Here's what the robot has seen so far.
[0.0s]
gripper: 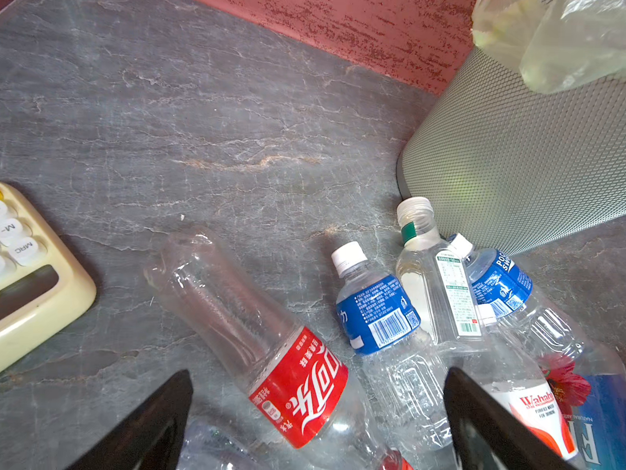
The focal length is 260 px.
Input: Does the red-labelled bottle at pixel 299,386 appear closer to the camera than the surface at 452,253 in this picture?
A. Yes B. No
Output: A
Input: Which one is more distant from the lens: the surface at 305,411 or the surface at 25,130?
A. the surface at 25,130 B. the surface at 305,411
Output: A
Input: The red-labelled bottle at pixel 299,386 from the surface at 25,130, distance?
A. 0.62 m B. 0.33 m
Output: B
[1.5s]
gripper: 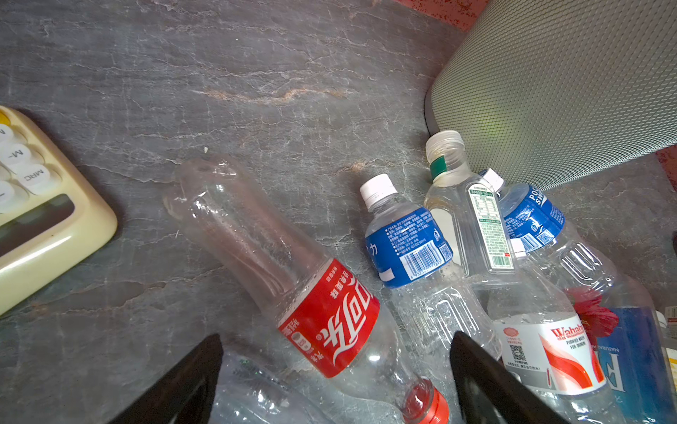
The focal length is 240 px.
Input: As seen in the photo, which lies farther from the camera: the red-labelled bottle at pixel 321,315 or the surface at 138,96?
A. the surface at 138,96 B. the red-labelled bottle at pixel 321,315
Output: A
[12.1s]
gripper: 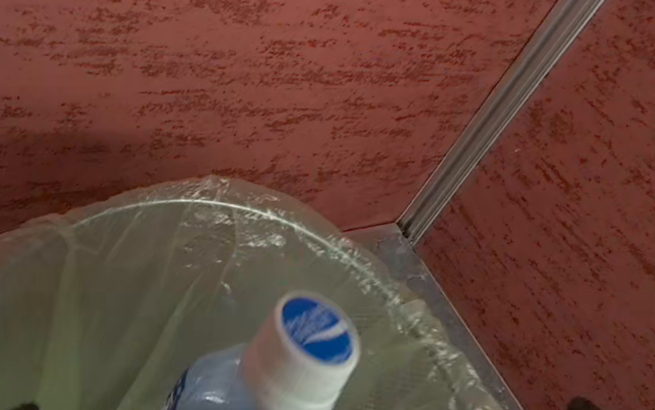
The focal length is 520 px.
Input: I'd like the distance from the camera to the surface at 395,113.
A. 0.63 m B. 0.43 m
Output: A
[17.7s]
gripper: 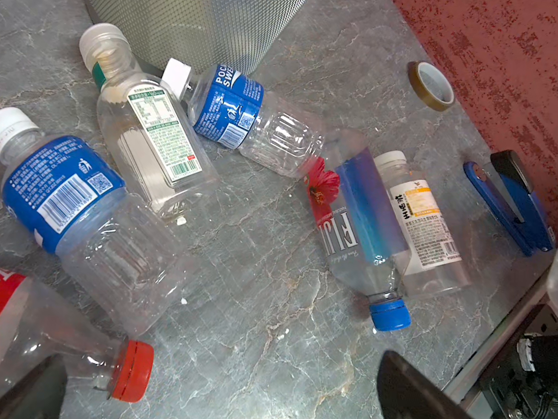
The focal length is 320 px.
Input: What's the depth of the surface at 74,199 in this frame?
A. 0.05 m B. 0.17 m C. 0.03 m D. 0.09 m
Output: B
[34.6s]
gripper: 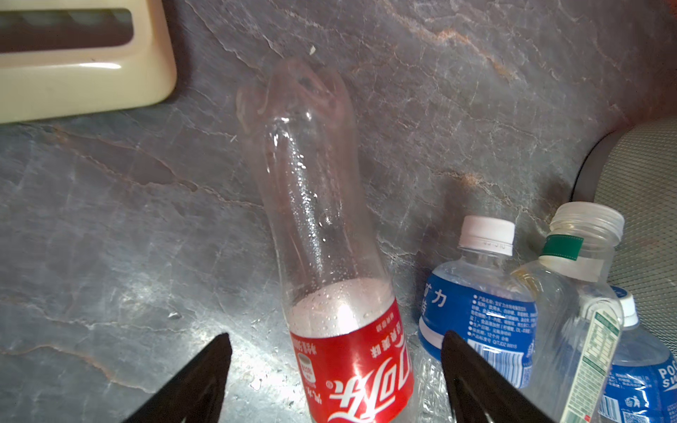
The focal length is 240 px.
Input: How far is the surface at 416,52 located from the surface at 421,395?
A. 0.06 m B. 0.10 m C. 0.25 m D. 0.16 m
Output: C
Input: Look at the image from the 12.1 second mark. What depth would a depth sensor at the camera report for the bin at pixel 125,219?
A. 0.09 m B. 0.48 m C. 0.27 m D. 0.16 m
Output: C
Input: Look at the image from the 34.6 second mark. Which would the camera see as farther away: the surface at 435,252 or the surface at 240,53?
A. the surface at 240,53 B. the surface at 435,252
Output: B
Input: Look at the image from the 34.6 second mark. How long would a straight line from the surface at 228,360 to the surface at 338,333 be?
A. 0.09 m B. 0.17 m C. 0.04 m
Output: C
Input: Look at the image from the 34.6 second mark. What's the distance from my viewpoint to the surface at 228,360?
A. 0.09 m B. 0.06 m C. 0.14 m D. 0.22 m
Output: A
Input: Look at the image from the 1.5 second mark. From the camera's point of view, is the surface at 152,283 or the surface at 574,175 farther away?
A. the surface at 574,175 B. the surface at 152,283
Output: A
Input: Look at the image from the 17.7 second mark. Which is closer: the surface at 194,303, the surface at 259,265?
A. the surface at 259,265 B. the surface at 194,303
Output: B
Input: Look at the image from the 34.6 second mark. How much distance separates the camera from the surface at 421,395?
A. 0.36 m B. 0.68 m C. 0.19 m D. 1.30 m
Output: C
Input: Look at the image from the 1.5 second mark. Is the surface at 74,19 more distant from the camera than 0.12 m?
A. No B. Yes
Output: B
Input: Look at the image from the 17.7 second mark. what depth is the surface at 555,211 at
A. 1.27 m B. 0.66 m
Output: B
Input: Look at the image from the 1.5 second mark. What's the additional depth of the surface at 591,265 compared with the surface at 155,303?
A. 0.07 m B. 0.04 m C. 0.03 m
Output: A
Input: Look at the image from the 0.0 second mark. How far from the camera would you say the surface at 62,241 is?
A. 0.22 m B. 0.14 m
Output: A
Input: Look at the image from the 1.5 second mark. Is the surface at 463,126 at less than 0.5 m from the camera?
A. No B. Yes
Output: B
